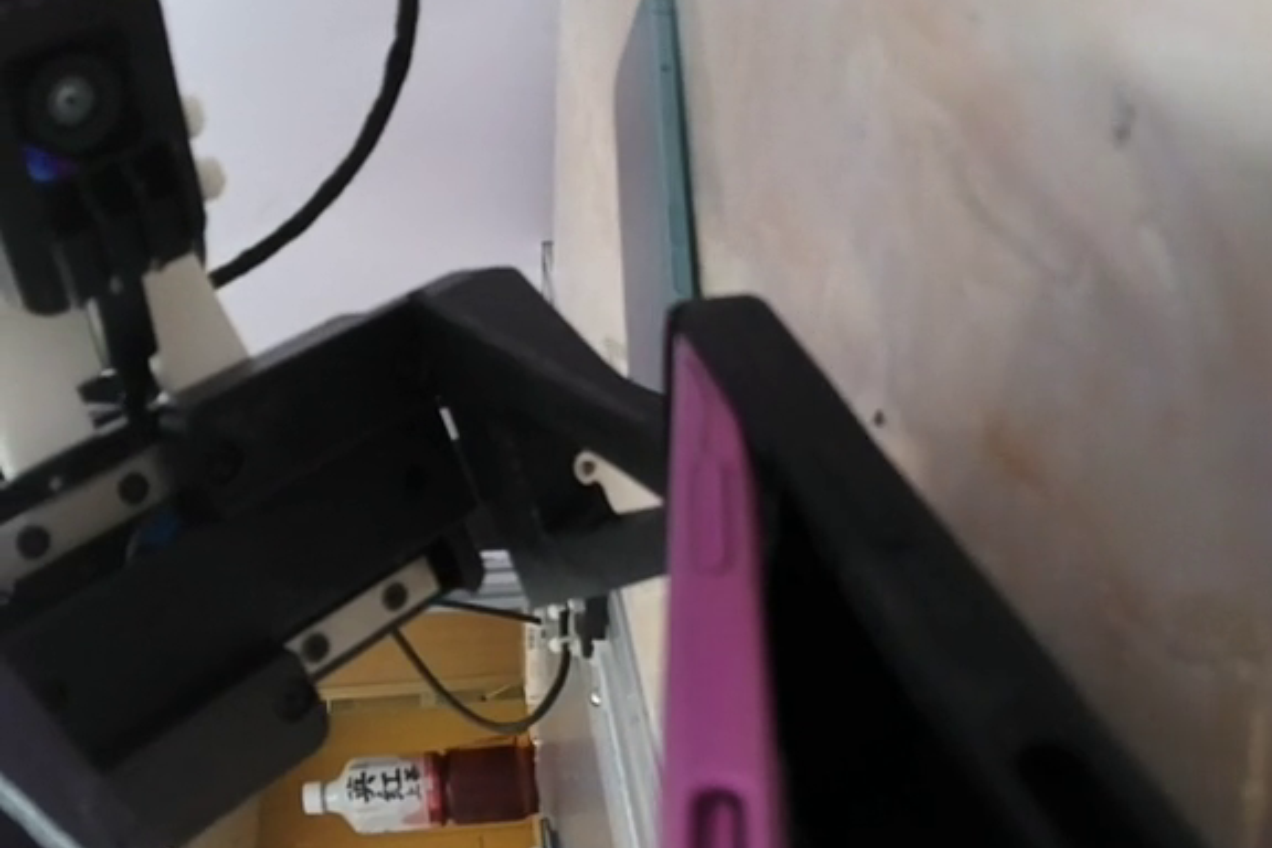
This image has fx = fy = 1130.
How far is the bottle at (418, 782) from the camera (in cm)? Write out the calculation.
Real size ~ 7.1 cm
Edges: (416, 757), (423, 829)
Size in pixels = sqrt((423 - 416)**2 + (829 - 757)**2) = 72 px
Depth = focal length * real size / size in pixels = 1130 * 7.1 / 72 = 111.4 cm
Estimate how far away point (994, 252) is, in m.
0.146
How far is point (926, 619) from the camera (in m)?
0.083
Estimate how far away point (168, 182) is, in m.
0.167
